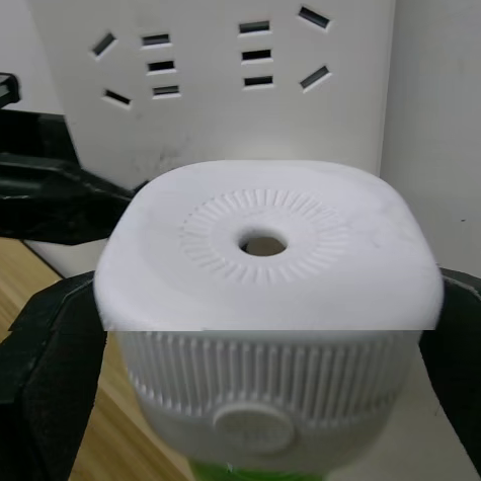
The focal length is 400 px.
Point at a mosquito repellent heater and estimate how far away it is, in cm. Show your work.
Position in the image: (268, 291)
Opposite edges: (104, 324), (437, 313)
Size in the image = √((437 - 104)² + (324 - 313)²) = 333 px
Real size ≈ 5.6 cm
Depth = focal length × real size / size in the image = 400 × 5.6 / 333 = 6.7 cm
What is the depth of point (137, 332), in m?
0.063
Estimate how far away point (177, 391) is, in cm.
6.8
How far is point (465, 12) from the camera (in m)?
0.108
